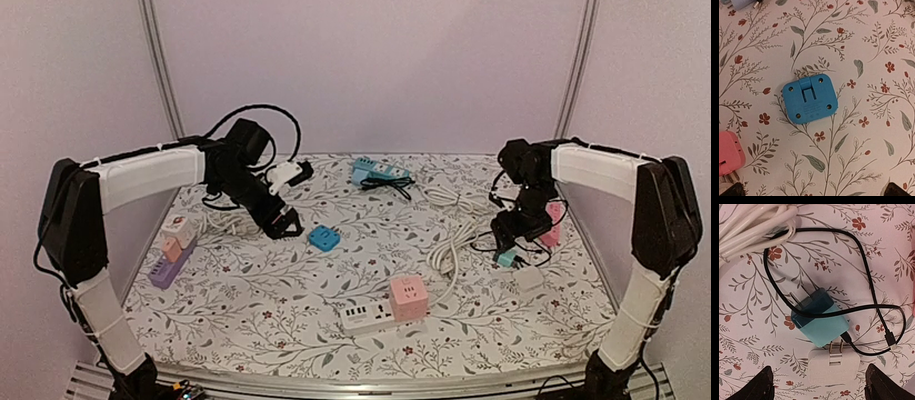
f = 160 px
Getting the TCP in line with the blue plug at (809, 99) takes 0.6 centimeters to the left and 1.5 centimeters up.
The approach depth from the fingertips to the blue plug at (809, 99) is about 12.8 centimeters.
